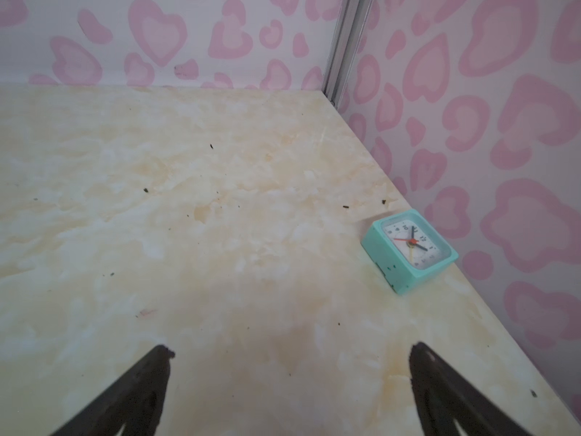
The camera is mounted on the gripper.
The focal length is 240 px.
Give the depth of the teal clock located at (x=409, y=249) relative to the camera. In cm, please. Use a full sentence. The range from the camera to the teal clock located at (x=409, y=249) is 22.4 cm.
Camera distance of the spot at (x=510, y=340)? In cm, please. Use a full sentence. The depth of the spot at (x=510, y=340) is 21.5 cm.
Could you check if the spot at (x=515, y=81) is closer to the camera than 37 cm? yes
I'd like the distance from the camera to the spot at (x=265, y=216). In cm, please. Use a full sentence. The spot at (x=265, y=216) is at a depth of 24.9 cm.
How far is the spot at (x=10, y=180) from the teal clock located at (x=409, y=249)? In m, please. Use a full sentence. The teal clock located at (x=409, y=249) lies at a distance from the spot at (x=10, y=180) of about 0.369 m.
